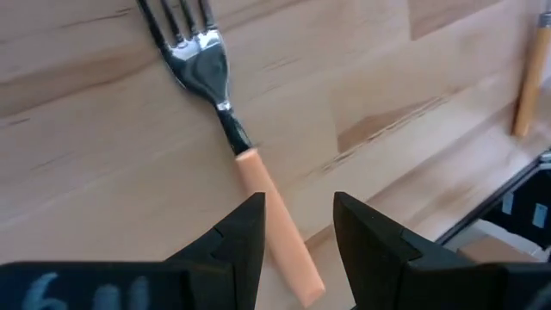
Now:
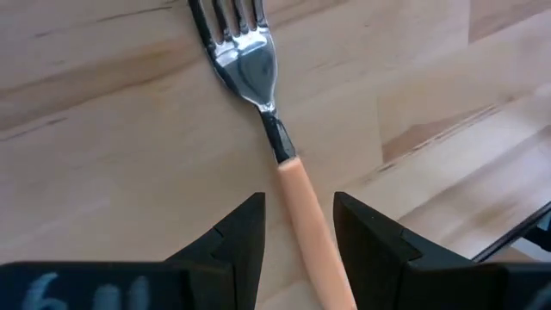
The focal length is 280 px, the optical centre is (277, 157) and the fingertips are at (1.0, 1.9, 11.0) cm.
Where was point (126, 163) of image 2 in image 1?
[93, 157]
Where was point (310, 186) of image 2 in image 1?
[267, 175]
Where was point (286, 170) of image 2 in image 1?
[243, 160]
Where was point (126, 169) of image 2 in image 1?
[93, 163]
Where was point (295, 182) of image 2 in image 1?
[253, 172]
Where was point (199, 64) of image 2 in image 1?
[155, 65]
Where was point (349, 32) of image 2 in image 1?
[297, 32]
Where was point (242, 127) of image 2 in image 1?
[199, 122]
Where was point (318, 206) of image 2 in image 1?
[277, 193]
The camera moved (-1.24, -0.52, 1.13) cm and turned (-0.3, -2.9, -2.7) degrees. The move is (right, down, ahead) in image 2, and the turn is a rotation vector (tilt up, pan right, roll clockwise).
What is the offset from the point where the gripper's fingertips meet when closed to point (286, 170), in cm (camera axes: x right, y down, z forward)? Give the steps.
In image 1: (243, 160)
Lens distortion: small
Corrected for the turn = (243, 160) rotated by (0.3, 2.9, 2.7) degrees = (257, 157)
Shift in x = 257 - 286 = -29 px
Pixels from centre = 257 - 277 = -20 px
Depth = (focal length × move right - pixels from centre × move ahead) / shift = (280 × (-1.24) - (-20) × 1.13) / (-29) = (-347.2 - (-22.6)) / (-29) = -324.6 / (-29) = 11.2 cm
Right of the camera = (x - centre x) × depth / focal length = (286 - 277) × 11.2 / 280 = 0.4 cm
Down from the camera = (y - centre y) × depth / focal length = (170 - 157) × 11.2 / 280 = 0.5 cm
Offset = (right, down, depth) - fingertips = (0.4, 0.5, 11.2) - (1.0, 1.9, 11.0) = (-0.6, -1.4, 0.2) cm
Between the fingers? maybe
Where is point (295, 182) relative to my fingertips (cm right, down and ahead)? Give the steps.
In image 1: (253, 172)
Lens distortion: small
Corrected for the turn = (253, 172) rotated by (0.3, 2.9, 2.7) degrees = (267, 170)
Shift in x = 267 - 295 = -28 px
Pixels from centre = 267 - 277 = -10 px
Depth = (focal length × move right - pixels from centre × move ahead) / shift = (280 × (-1.24) - (-10) × 1.13) / (-28) = (-347.2 - (-11.3)) / (-28) = -335.9 / (-28) = 12.0 cm
Right of the camera = (x - centre x) × depth / focal length = (295 - 277) × 12.0 / 280 = 0.8 cm
Down from the camera = (y - centre y) × depth / focal length = (182 - 157) × 12.0 / 280 = 1.1 cm
Offset = (right, down, depth) - fingertips = (0.8, 1.1, 12.0) - (1.0, 1.9, 11.0) = (-0.2, -0.8, 1.0) cm
Between the fingers? maybe
